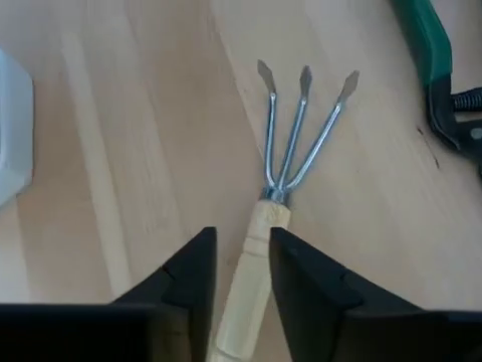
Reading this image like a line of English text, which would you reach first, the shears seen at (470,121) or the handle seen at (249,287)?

the handle

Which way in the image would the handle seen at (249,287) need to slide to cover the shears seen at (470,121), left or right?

right

